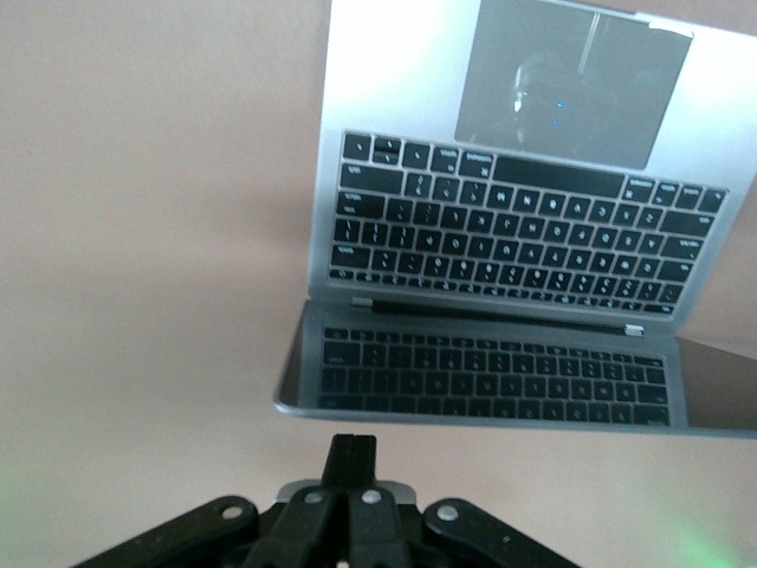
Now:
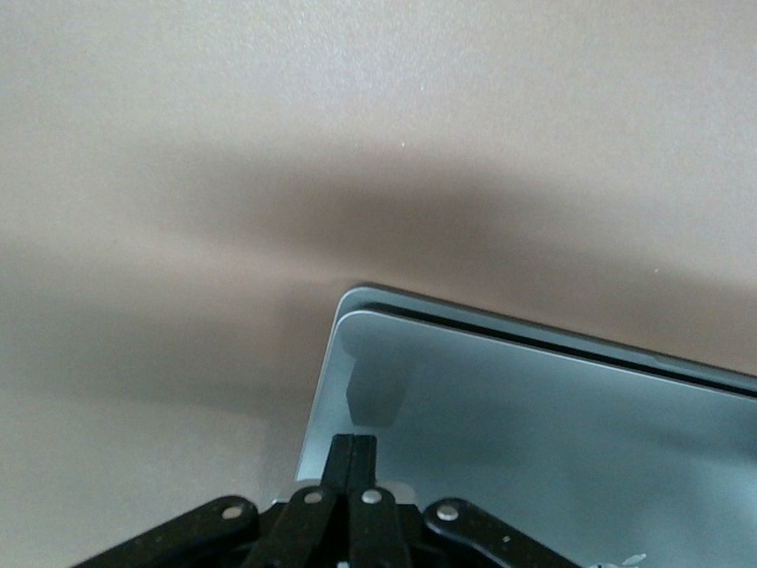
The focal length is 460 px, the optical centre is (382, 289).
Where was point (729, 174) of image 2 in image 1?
out of view
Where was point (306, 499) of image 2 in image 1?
on the gripper
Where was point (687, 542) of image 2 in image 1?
[602, 162]
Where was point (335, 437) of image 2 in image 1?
on the gripper
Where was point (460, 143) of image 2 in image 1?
out of view
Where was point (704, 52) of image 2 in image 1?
out of view
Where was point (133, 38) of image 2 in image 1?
out of view
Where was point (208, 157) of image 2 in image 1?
out of view
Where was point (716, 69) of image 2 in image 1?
out of view
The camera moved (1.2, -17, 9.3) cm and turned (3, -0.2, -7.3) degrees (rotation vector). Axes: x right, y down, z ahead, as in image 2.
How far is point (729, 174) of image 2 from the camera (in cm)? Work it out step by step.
Same point in image 1: out of view, so can't triangulate
Depth: about 15.9 cm
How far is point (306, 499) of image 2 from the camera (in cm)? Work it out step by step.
Same point in image 1: it moves with the camera, so can't triangulate
Depth: about 11.6 cm
